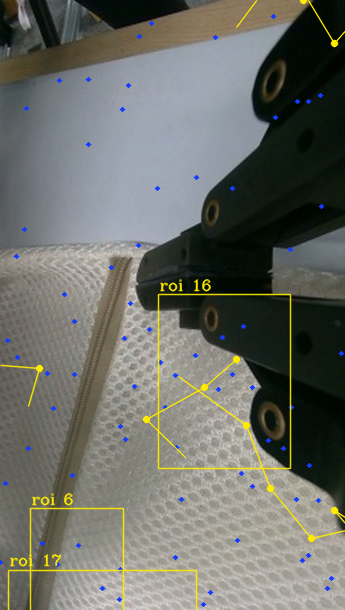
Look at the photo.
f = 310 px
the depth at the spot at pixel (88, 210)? around 5.5 inches
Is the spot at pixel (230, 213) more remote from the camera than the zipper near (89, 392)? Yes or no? no
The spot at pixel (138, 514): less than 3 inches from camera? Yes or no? no
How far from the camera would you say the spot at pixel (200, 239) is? around 3.0 inches
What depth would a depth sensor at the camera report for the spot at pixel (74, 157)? around 5.7 inches
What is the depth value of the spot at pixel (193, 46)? around 4.7 inches
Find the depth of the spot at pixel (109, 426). around 4.5 inches
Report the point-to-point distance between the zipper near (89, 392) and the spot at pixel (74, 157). around 4.2 inches
